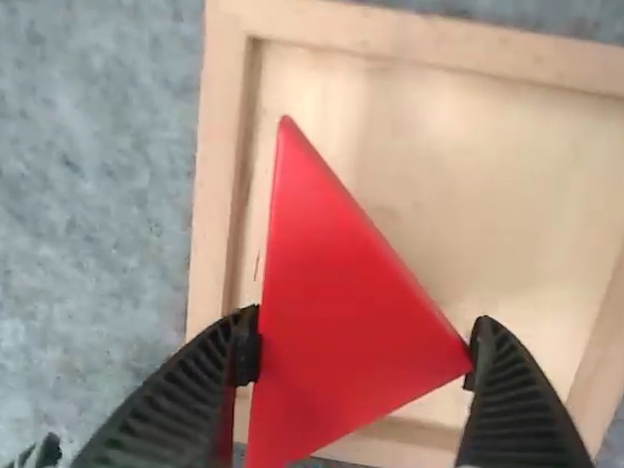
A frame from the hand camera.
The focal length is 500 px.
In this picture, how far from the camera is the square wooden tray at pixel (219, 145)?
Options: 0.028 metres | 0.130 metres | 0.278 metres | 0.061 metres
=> 0.130 metres
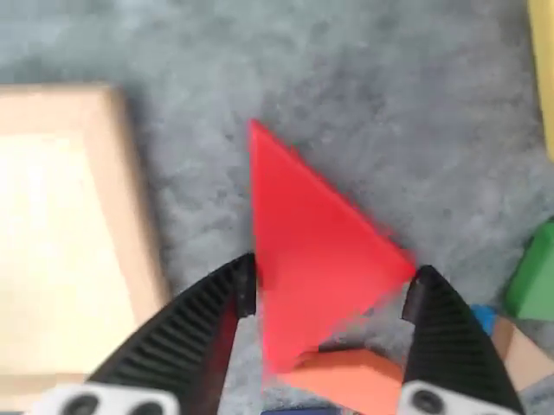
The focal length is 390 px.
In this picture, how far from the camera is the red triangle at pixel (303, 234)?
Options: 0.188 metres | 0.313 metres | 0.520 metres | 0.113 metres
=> 0.113 metres
